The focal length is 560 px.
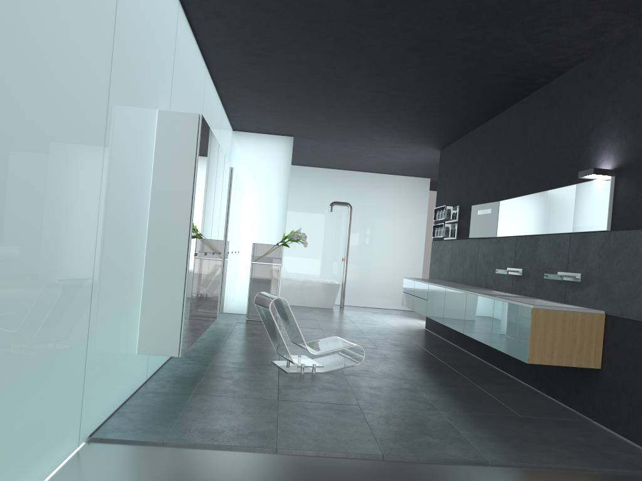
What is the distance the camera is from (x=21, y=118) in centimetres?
251

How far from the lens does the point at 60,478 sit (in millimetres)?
3215

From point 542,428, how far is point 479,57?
4033 millimetres

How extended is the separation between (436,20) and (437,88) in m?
2.17

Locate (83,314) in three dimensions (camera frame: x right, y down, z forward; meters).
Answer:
(-1.51, 0.39, 3.53)

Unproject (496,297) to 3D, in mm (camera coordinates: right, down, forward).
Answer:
(1960, 499, 6218)

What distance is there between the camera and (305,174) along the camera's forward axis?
15.4 m

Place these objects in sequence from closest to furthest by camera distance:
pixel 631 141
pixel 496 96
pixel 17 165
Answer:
pixel 17 165
pixel 631 141
pixel 496 96

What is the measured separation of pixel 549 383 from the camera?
633 centimetres

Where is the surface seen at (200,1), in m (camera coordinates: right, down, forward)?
(-1.19, -2.48, 5.50)

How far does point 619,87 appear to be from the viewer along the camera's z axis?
5456mm

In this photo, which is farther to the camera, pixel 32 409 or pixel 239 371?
pixel 239 371

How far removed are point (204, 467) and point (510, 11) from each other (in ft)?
15.3

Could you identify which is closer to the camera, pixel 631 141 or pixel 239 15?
pixel 631 141

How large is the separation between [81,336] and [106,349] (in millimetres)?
585

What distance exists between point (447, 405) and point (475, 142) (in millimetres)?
5476

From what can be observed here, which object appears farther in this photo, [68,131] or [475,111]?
[475,111]

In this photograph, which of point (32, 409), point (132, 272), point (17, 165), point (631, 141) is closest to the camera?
point (17, 165)

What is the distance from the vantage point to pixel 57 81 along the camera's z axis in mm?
2864

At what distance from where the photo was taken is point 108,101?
3676 mm

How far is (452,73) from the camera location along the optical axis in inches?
273

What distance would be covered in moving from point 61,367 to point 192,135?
8.25ft

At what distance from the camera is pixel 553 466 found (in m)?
4.08
